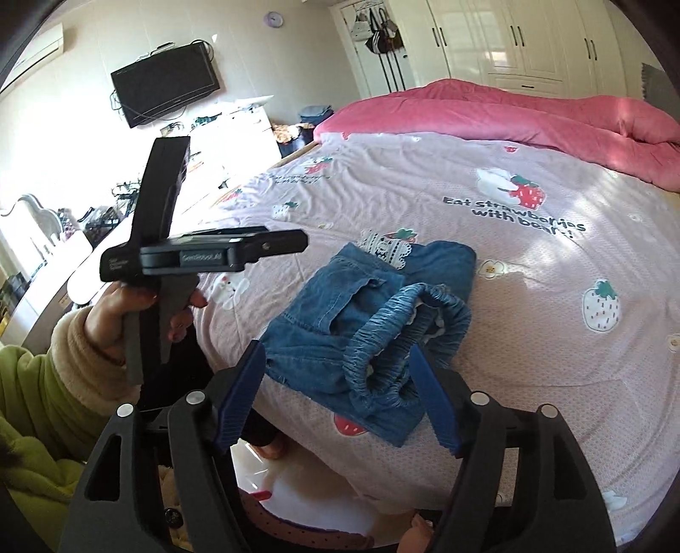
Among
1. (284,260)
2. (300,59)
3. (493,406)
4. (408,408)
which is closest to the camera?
(493,406)

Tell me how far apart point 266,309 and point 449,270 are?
236 mm

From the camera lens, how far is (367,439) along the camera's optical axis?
201mm

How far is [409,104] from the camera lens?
2.520 feet

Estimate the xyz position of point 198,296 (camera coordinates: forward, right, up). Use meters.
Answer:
(0.205, -0.121, -0.014)

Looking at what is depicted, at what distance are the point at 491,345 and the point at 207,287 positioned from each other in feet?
1.453

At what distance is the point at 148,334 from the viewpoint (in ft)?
0.579

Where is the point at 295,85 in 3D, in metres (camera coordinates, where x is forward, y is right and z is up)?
(2.119, -0.439, 2.006)

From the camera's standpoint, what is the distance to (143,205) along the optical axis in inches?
5.54

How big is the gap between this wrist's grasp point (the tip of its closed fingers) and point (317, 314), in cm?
10.5

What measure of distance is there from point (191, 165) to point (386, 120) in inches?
47.29

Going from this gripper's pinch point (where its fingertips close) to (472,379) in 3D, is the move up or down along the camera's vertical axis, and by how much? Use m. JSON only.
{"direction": "down", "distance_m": 0.048}

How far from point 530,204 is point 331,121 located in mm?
945

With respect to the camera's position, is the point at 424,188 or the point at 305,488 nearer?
the point at 424,188

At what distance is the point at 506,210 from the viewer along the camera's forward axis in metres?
0.346

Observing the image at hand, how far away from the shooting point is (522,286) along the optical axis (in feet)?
0.780

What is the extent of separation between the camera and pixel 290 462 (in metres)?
0.593

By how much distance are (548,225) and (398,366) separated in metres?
0.333

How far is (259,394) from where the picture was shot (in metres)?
0.277

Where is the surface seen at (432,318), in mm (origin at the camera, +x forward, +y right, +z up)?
(204, 78, -31)

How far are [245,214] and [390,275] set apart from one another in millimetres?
498

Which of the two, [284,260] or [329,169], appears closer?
[284,260]

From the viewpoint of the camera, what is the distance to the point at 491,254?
29.1 centimetres

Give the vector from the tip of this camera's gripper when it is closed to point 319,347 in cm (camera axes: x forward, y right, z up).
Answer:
(7.8, -1.6, -1.8)

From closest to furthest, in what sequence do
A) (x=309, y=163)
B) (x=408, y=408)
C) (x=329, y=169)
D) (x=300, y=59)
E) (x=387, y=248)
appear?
(x=408, y=408) → (x=387, y=248) → (x=329, y=169) → (x=309, y=163) → (x=300, y=59)

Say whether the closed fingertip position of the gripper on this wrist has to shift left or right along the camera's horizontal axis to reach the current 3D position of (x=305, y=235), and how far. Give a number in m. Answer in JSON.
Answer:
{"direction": "left", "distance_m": 0.026}
